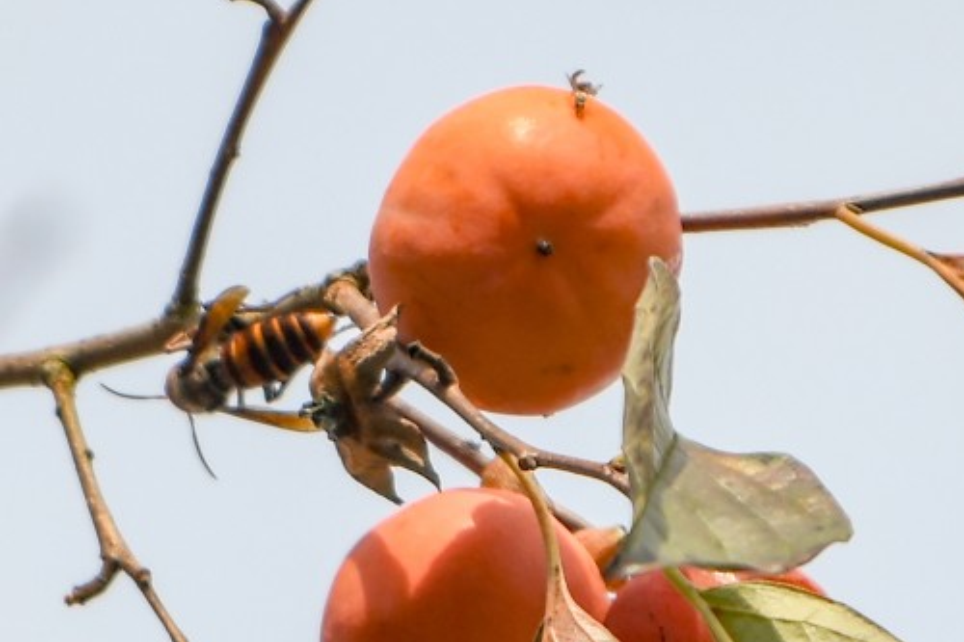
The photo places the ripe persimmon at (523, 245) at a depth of 46 cm.
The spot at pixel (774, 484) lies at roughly 38 cm from the camera.
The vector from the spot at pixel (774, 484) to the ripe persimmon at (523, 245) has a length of 10 cm.
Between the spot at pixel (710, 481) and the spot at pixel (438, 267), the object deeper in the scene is the spot at pixel (438, 267).
